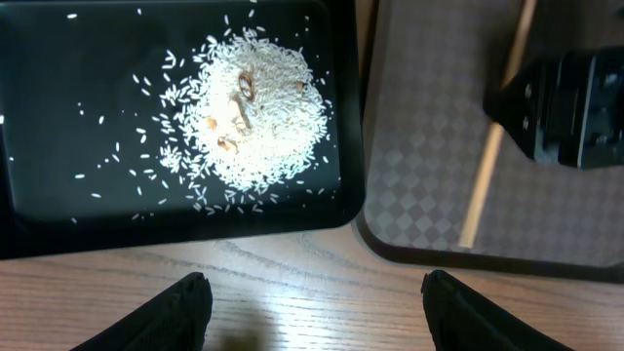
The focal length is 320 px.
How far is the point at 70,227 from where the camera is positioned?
0.24 meters

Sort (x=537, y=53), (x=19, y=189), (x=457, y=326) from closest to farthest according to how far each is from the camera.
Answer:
(x=457, y=326) < (x=19, y=189) < (x=537, y=53)

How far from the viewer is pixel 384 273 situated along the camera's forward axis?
0.910ft

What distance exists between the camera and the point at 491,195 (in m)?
0.28

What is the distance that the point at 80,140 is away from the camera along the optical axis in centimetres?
24.0

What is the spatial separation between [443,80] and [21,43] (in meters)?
0.33

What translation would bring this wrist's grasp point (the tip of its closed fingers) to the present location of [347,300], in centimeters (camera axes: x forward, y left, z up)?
(18.0, -3.0, -7.5)

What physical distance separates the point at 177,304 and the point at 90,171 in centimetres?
22.3

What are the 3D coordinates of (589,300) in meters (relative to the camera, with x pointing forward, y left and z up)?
(0.301, -0.265, -0.120)

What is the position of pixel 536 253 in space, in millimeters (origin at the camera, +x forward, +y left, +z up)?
(289, -205, -71)

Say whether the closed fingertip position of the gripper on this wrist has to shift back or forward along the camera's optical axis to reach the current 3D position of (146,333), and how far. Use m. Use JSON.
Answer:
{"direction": "back", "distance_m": 0.034}

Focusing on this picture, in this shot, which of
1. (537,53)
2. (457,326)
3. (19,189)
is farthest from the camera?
(537,53)

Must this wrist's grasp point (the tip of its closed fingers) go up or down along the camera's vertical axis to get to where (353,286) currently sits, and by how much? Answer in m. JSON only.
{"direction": "down", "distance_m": 0.062}

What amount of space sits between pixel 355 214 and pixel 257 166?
0.285 ft

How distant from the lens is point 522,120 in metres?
0.21

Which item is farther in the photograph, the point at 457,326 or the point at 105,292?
the point at 105,292

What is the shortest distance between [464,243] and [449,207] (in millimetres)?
36

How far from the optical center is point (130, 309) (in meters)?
0.26

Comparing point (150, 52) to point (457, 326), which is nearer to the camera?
point (457, 326)

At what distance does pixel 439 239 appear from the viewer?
0.913ft

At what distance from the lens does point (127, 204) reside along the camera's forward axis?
0.25m

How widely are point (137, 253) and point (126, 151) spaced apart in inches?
3.25

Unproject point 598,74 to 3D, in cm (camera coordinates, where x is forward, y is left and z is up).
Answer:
(16.8, -15.2, 5.5)

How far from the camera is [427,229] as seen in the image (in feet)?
0.91

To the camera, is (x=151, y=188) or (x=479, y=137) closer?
(x=151, y=188)

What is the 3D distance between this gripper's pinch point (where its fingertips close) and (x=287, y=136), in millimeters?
172

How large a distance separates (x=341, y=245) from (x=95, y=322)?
0.21 m
